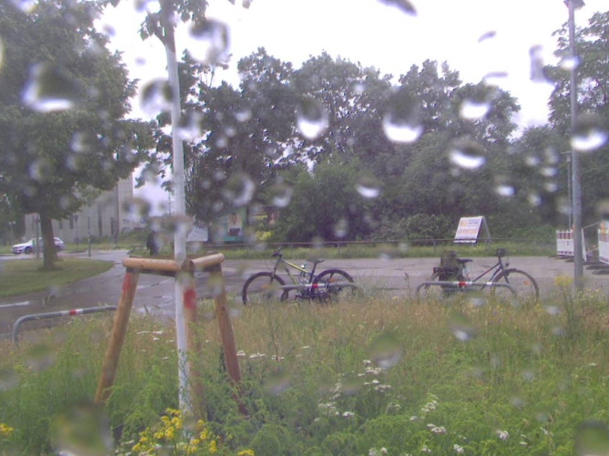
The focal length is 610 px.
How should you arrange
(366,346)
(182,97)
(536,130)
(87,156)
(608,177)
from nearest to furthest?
(182,97), (366,346), (87,156), (608,177), (536,130)

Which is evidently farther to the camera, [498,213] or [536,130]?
[536,130]

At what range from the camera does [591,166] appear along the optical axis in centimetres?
3868

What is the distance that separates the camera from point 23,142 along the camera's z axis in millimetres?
16565

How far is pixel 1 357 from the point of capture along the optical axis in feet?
20.7

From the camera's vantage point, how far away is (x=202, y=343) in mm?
6255

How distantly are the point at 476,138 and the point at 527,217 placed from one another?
914 centimetres

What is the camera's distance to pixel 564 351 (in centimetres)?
581

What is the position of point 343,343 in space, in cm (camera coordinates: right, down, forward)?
(40, 115, 627)

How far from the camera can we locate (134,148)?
29.1 meters

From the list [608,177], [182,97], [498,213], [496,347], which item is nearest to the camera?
[182,97]

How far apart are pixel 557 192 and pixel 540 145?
3525 mm

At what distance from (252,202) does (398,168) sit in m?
13.1

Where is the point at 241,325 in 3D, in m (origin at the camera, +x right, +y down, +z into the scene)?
(-0.72, 1.09, 7.10)

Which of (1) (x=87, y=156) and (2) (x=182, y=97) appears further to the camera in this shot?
(1) (x=87, y=156)

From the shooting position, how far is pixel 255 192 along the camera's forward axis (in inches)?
1919

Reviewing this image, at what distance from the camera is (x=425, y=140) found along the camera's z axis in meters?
45.7

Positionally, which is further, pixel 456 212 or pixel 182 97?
pixel 456 212

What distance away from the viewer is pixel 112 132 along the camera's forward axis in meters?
26.7

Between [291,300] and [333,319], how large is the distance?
6.99ft

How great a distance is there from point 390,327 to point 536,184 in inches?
1602

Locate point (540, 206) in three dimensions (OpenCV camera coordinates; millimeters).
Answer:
(16739, -1449, 42401)

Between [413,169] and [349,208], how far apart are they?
5228 mm
